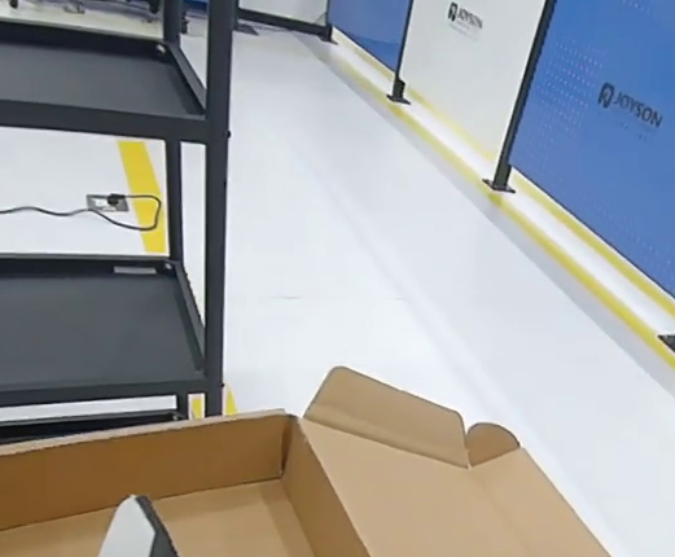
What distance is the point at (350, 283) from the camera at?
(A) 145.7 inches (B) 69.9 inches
(B)
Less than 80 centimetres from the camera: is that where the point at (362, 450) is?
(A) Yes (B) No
(A)
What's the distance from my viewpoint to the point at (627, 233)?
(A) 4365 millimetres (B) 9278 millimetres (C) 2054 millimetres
(C)
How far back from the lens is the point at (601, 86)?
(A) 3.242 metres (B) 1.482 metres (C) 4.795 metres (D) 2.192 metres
(D)
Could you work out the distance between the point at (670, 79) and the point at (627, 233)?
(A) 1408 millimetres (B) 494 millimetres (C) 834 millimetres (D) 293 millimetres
(B)
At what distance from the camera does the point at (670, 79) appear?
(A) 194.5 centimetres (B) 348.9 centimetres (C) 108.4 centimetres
(A)
